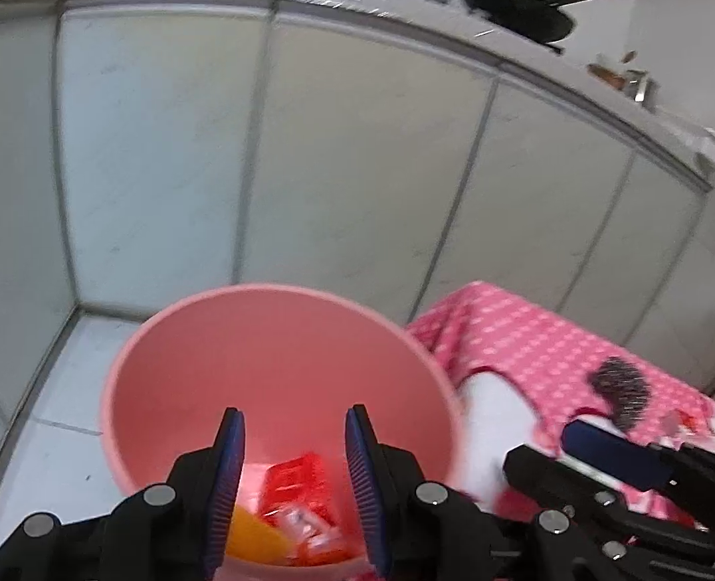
The segment joining the pink bin @ (x=193, y=344) and the red wrapper @ (x=298, y=479) has a length of 183 mm.
The z-distance from the camera to the pink bin @ (x=193, y=344) is 290 mm.
Along the optical axis, the surface at (x=119, y=247) is offset behind the red wrapper @ (x=298, y=479) by 357 mm.
Between the surface at (x=403, y=42) and the surface at (x=237, y=223), the one closer to the camera is the surface at (x=403, y=42).
As for the surface at (x=318, y=393) and the surface at (x=124, y=100), the farther away is the surface at (x=124, y=100).
